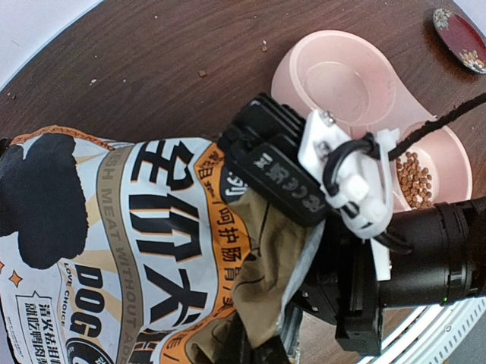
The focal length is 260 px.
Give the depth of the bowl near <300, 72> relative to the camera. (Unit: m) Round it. approx. 0.27 metres
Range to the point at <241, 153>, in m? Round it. approx. 0.09 metres
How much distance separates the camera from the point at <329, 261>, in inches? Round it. approx. 5 inches
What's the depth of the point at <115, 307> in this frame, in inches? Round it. approx. 6 inches
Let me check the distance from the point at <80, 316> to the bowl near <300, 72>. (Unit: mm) approx. 315 millimetres
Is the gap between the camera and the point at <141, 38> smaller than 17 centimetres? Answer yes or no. no
